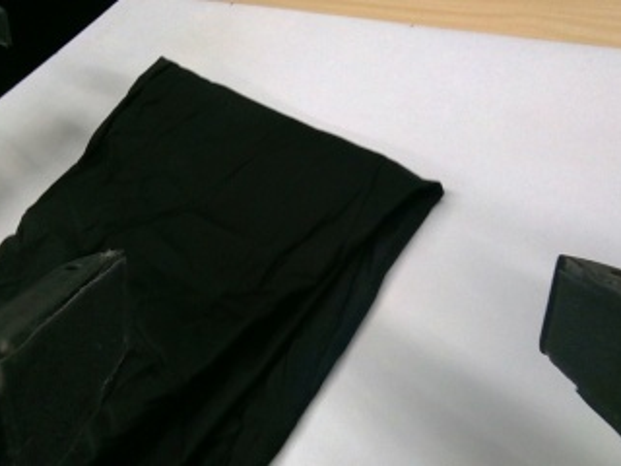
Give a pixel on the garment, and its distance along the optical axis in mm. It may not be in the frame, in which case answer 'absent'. <202, 241>, 226mm
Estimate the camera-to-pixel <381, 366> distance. 168mm
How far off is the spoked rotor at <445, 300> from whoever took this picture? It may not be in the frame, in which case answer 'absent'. absent
